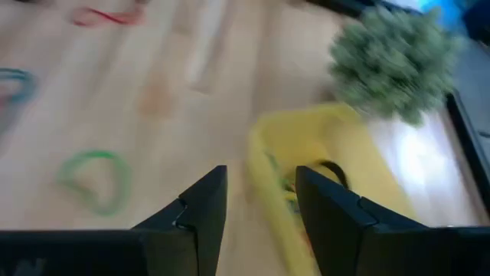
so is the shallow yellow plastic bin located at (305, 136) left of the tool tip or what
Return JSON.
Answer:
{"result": false}
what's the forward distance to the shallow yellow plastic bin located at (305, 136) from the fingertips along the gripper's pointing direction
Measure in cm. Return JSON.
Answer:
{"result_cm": 19.6}
